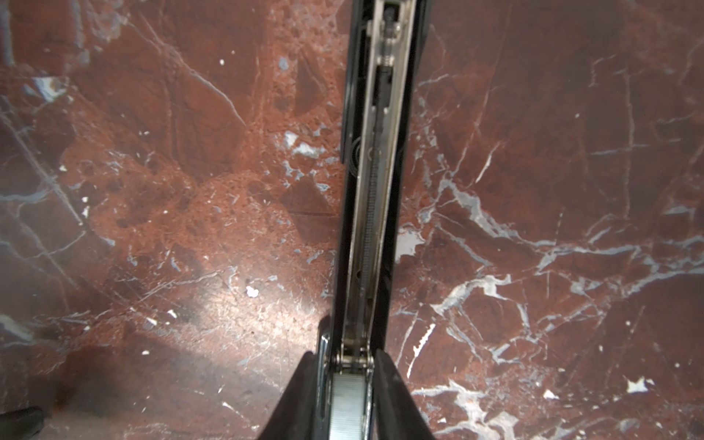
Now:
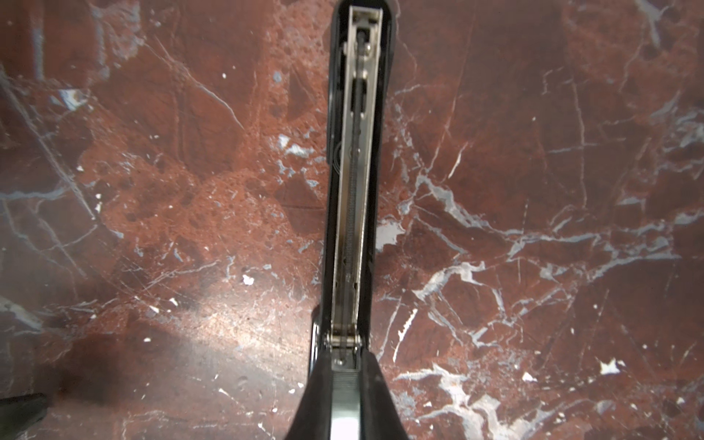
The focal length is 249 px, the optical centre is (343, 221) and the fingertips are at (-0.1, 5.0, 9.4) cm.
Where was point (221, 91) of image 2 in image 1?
[219, 80]
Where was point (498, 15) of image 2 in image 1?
out of view
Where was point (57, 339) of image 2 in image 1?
[50, 351]
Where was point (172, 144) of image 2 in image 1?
[164, 142]
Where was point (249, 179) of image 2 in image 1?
[252, 182]
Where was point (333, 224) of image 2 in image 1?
[348, 232]
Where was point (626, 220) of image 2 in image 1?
[671, 232]
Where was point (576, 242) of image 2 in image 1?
[613, 255]
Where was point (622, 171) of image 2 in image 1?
[672, 177]
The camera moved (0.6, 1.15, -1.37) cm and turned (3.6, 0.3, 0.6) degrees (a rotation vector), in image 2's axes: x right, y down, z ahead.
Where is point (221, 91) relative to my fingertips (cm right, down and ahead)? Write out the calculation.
Same point in image 1: (219, 80)
Lens distortion: small
With the camera's turn undone = (219, 80) rotated by (-3.6, -0.3, -0.6) degrees = (220, 101)
Parallax in y = 101 - 91 = 10 px
Pixels from centre = 101 - 221 = -120 px
Depth = (focal length * move down - pixels from centre * move ahead) / parallax = (249 * 1.15 - (-120) * (-1.37)) / 10 = (286.35 - 164.4) / 10 = 121.95 / 10 = 12.2 cm
Right of the camera: about -6.0 cm
Down from the camera: about -6.0 cm
Offset = (right, down, depth) - fingertips = (-6.0, -6.0, 12.2) - (-0.1, 5.0, 9.4) = (-5.9, -11.0, 2.8) cm
Would closing now pinch that exact spot? no
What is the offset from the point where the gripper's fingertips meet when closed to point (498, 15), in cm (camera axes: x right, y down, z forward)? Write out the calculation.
Same point in image 1: out of view, so can't triangulate
Depth: about 13.0 cm
Right of the camera: about 8.2 cm
Down from the camera: about -10.2 cm
Offset = (right, down, depth) - fingertips = (8.2, -10.2, 13.0) - (-0.1, 5.0, 9.4) = (8.3, -15.2, 3.6) cm
Would closing now pinch that exact spot? no
